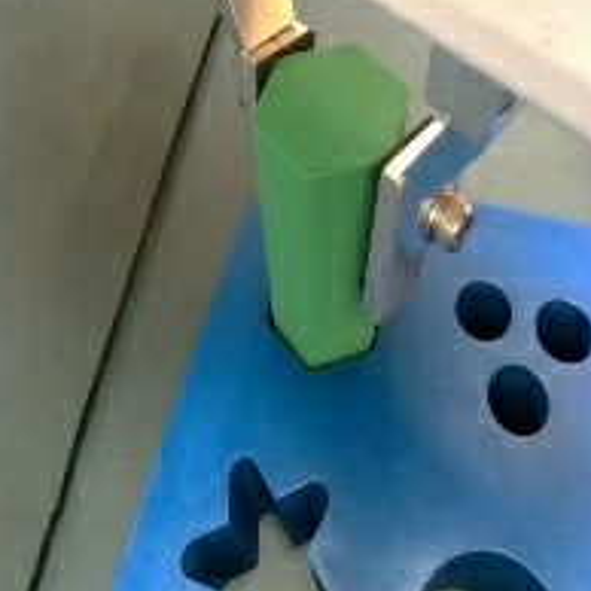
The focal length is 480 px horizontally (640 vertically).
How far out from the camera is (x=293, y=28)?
0.465 ft

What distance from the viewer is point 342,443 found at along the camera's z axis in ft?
0.48

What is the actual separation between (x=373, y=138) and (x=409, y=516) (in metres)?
0.08

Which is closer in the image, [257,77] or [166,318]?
[257,77]

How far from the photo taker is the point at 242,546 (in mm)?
153

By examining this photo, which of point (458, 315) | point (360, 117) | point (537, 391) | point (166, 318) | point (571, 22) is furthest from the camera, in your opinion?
point (166, 318)

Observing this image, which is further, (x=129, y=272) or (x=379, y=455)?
(x=129, y=272)

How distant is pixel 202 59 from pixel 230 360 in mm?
212

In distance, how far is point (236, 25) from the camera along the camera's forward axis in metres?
0.13

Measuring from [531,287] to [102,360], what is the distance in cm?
18.8

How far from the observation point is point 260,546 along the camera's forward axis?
0.17 meters

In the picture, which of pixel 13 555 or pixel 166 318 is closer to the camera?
pixel 13 555

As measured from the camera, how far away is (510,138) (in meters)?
0.26

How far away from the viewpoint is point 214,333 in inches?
6.63

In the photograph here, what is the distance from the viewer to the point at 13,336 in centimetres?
19.9

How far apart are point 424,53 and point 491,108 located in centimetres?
22.6

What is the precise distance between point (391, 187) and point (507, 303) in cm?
7.3

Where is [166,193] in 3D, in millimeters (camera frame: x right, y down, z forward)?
(-73, -43, 273)

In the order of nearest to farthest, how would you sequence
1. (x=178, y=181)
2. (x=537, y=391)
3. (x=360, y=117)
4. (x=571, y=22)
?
(x=571, y=22), (x=360, y=117), (x=537, y=391), (x=178, y=181)

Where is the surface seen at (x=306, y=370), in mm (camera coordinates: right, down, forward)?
(4, 19, 158)

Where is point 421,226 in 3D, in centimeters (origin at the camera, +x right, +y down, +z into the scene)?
(3.2, -1.3, 12.2)

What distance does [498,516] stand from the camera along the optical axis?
13.2 centimetres

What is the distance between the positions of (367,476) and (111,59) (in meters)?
0.22
